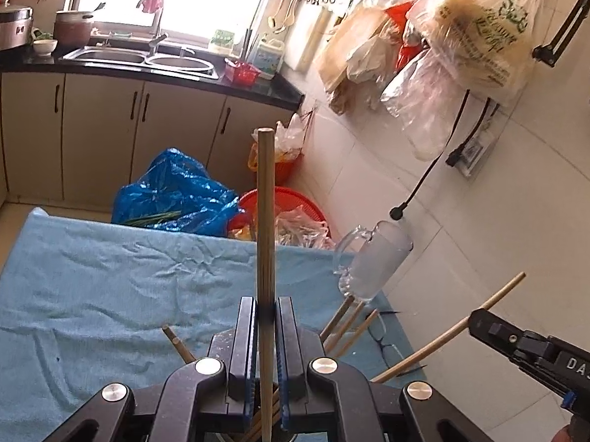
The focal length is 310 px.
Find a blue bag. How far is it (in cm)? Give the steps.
Pixel: (173, 195)
Endpoints: (129, 183), (238, 199)
Span in the image = sqrt((238 - 129)**2 + (199 - 183)**2) = 110 px
Actual span ~ 29.0 cm
Depth = focal length * actual span / span in the image = 310 * 29.0 / 110 = 81.7 cm
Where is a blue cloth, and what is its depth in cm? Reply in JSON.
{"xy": [84, 293], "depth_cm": 37.1}
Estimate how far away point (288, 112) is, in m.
1.364
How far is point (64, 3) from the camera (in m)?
1.061
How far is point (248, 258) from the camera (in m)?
0.553
